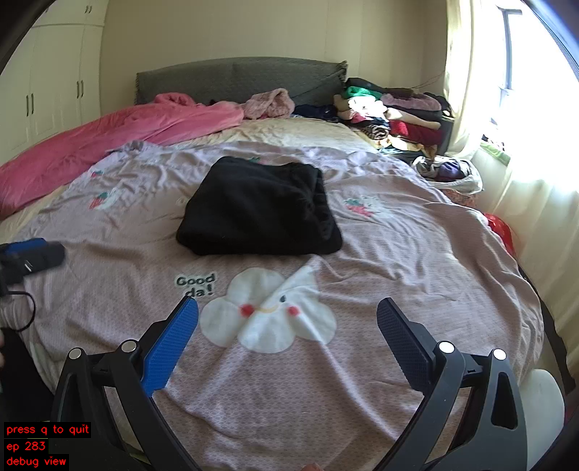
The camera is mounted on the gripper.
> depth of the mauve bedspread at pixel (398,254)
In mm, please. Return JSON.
{"value_mm": 279}
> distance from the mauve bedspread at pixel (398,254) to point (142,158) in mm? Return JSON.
{"value_mm": 749}
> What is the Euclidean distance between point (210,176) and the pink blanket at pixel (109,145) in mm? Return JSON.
{"value_mm": 778}
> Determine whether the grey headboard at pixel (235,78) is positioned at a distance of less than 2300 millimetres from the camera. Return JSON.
{"value": true}
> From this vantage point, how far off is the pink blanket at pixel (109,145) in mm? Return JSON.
{"value_mm": 652}
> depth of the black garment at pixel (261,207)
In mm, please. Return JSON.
{"value_mm": 270}
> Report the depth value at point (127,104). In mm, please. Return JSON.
{"value_mm": 1698}
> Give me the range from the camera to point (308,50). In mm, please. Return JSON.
{"value_mm": 1671}
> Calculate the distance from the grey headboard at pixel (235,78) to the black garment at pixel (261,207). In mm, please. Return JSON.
{"value_mm": 2063}
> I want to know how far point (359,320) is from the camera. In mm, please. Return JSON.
{"value_mm": 203}
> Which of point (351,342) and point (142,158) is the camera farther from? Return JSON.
{"value": "point (142,158)"}
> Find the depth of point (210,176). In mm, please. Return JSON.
{"value_mm": 320}
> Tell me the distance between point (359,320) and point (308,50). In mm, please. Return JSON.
{"value_mm": 2486}
